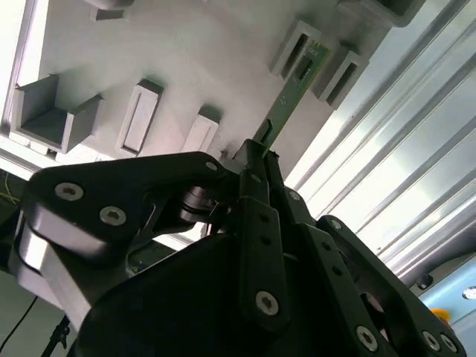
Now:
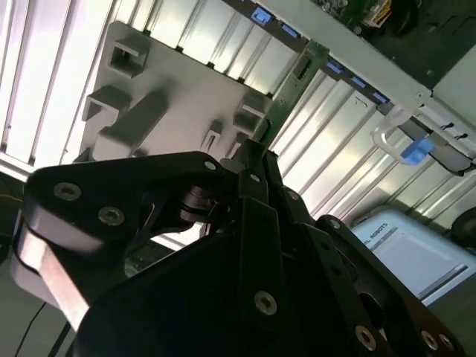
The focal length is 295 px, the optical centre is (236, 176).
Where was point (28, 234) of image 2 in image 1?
on the gripper
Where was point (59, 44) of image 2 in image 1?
out of view
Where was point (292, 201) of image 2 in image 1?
on the gripper
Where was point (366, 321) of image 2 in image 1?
on the gripper
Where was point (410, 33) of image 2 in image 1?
out of view
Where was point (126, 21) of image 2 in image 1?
out of view
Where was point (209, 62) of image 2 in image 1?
out of view
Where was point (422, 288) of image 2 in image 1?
out of view
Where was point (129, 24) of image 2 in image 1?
out of view
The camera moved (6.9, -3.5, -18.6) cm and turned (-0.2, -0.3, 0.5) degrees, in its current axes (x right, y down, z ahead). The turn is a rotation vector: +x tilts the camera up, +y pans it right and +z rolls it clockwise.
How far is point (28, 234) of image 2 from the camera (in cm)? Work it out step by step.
Match in image 1: it moves with the camera, so can't triangulate
Depth by eye ≈ 7.0 cm
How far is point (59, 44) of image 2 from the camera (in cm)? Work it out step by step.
Match in image 1: out of view, so can't triangulate
Depth by eye ≈ 34.0 cm
